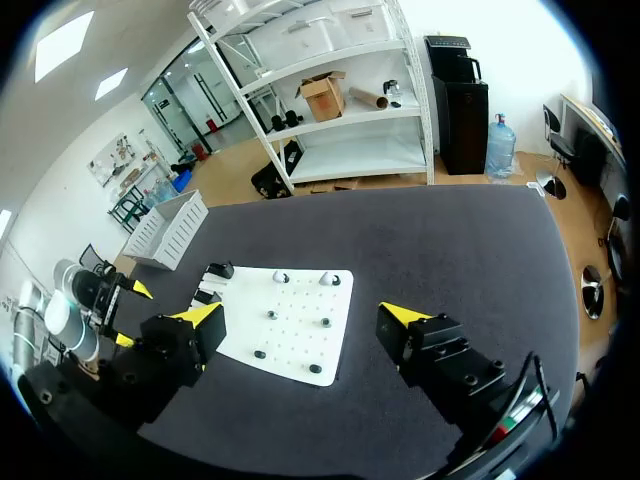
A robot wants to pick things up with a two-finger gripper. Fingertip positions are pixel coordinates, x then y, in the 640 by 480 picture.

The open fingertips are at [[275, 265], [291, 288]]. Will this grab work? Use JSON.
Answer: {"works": true}

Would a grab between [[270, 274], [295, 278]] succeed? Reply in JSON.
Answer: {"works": true}

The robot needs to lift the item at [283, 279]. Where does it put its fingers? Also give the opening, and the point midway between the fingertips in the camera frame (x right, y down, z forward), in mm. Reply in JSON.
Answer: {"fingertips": [[268, 279], [295, 274]], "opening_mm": 48, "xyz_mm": [-40, 68, 324]}

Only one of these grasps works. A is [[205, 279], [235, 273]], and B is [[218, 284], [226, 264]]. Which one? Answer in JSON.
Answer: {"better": "B", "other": "finger_hits_object"}

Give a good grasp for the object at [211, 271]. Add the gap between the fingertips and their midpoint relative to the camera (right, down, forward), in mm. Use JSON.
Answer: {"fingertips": [[219, 288], [234, 260]], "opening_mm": 63, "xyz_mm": [-151, 77, 373]}

